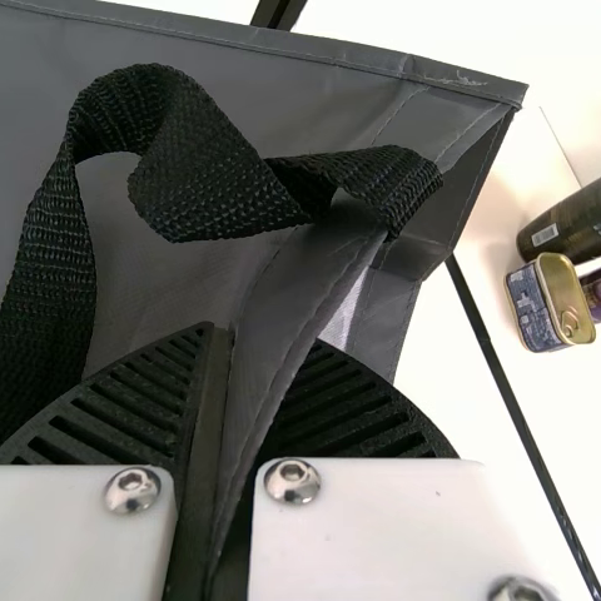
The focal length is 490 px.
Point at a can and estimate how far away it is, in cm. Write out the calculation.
Location: (546, 294)
Endpoints: (535, 259), (562, 347)
Span in pixels = √((562 − 535)² + (347 − 259)²) = 92 px
Real span ≈ 9.3 cm
Depth = focal length × real span ÷ span in pixels = 490 × 9.3 ÷ 92 = 49.5 cm
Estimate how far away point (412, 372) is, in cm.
44.8
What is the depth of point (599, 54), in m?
0.612
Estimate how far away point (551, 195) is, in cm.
63.3
